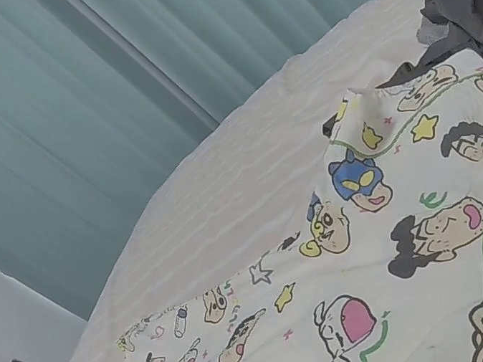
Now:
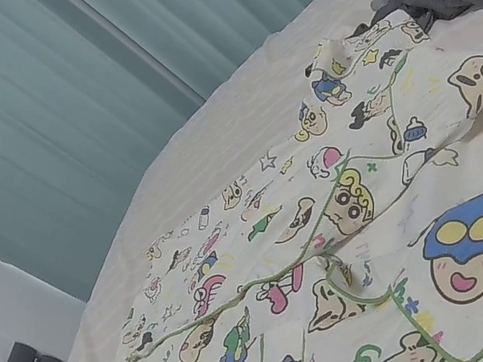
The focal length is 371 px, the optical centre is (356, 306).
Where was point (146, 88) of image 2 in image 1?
[156, 107]
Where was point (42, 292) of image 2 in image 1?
[45, 308]
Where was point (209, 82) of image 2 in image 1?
[224, 103]
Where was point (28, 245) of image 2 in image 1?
[31, 260]
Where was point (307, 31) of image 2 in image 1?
[331, 58]
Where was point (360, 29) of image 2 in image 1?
[405, 71]
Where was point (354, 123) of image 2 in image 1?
[396, 261]
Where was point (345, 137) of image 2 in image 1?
[380, 287]
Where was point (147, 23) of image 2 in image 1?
[160, 36]
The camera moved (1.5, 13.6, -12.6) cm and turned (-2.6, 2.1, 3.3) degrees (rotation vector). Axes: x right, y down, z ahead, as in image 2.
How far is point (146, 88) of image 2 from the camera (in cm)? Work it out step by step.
Match in image 1: (156, 107)
Lens distortion: too large to triangulate
Depth by eye ≈ 131.9 cm
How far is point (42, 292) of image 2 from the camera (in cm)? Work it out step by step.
Match in image 1: (45, 308)
Lens distortion: too large to triangulate
Depth by eye ≈ 198.8 cm
